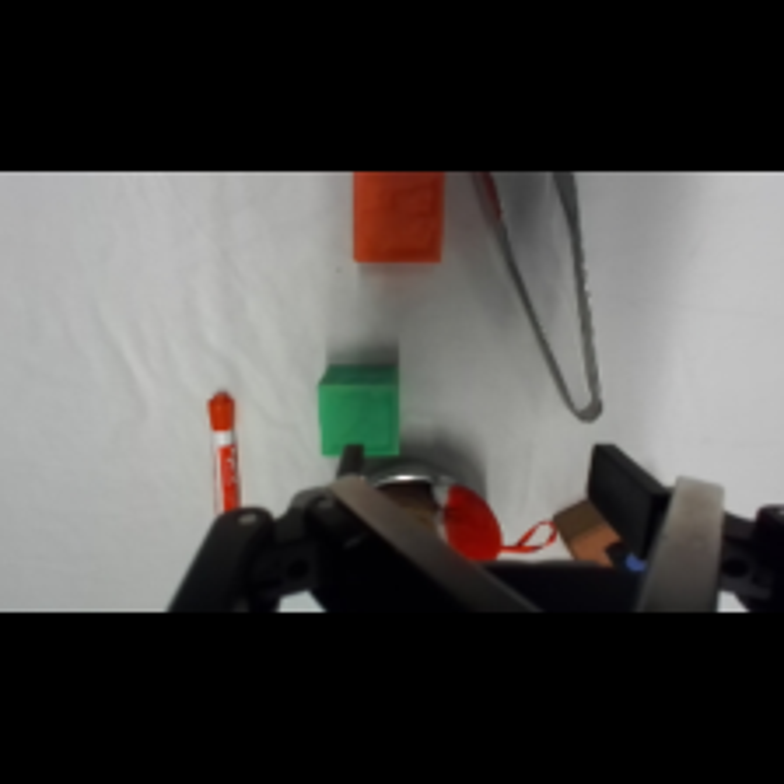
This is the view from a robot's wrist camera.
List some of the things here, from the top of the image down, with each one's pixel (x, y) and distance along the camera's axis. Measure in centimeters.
1. orange cube: [397, 215], 26.4 cm
2. metal tongs: [554, 295], 32.5 cm
3. green cube: [355, 404], 29.6 cm
4. red marker: [222, 407], 34.1 cm

